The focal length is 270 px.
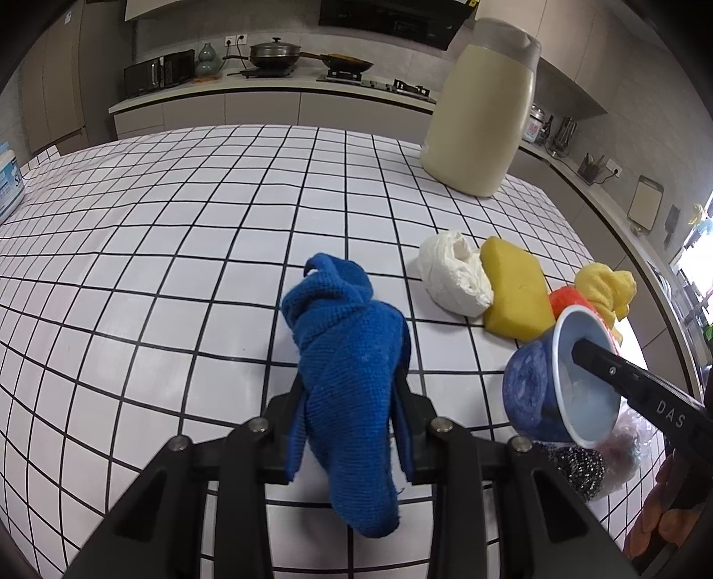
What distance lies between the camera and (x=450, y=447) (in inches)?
2.54

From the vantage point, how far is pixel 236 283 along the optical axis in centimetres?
17.5

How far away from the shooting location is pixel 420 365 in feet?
0.529

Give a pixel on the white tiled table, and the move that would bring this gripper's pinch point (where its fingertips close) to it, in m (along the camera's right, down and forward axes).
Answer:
[156,267], offset (-0.147, -0.062, 0.040)

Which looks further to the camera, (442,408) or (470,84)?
(470,84)

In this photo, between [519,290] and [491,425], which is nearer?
[491,425]

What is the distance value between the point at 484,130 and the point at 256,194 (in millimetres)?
275

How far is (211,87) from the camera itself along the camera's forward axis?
3.322ft

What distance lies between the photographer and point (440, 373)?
16.0 cm

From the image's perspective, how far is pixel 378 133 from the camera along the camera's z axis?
51.79 inches

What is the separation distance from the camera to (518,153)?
4.296 ft

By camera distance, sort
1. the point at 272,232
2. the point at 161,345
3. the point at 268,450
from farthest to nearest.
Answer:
the point at 272,232, the point at 161,345, the point at 268,450

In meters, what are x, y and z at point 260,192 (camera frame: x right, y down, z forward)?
(-0.086, -0.109, 0.246)

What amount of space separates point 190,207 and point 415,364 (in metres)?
0.239

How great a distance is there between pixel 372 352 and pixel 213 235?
0.176m

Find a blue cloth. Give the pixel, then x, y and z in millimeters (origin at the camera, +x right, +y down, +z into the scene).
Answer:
[352,383], at (2, 27, 88)

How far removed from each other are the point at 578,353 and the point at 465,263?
11.5cm

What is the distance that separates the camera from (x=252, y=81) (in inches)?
40.88

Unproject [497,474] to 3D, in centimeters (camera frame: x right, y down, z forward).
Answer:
(4.5, 5.2, 6.1)
